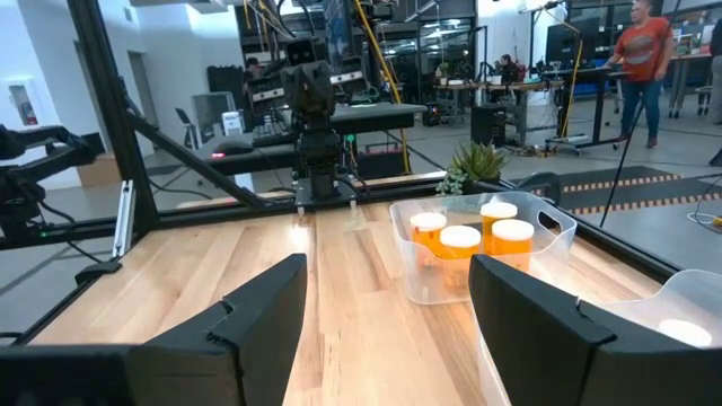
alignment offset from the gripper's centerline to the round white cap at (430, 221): Right 7.7 cm, then down 12.6 cm
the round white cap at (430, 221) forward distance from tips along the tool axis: 33.3 cm
